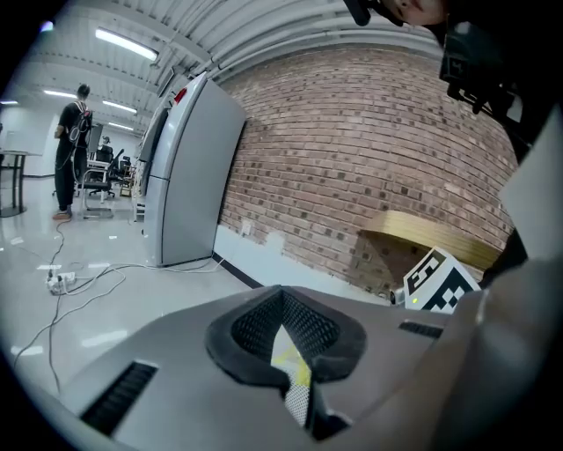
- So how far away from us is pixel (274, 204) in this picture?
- 97.4 cm
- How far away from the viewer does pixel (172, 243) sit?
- 85.9 cm
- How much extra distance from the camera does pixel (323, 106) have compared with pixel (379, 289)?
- 14.3 cm
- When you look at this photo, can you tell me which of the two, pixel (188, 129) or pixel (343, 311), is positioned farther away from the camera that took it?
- pixel (188, 129)
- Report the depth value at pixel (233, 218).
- 117.8 cm
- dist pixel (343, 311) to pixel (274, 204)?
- 92.9 cm
